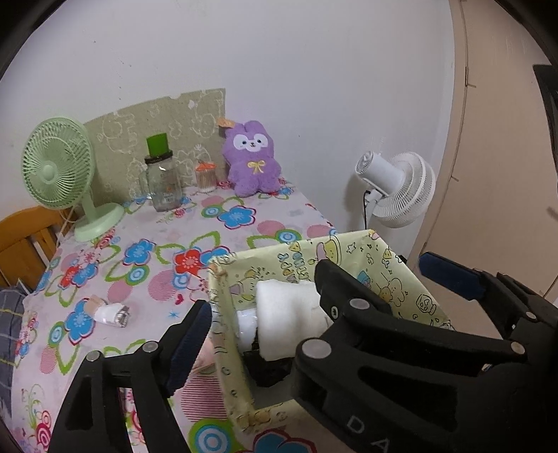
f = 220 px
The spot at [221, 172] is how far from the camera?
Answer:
63.7 cm
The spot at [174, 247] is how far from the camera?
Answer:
37.2 cm
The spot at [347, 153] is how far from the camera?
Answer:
74.6 cm
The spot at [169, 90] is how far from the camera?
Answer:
45.2 cm
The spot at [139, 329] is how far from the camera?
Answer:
22.7 cm
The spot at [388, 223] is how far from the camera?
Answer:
67.3 cm
